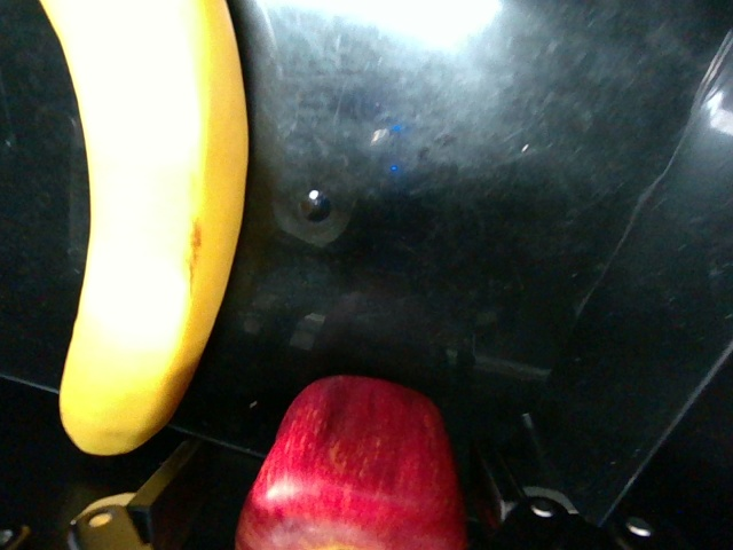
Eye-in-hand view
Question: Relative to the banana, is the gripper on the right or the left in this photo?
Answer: right

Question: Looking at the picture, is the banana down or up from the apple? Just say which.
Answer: up

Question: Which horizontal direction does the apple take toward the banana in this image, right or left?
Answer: left

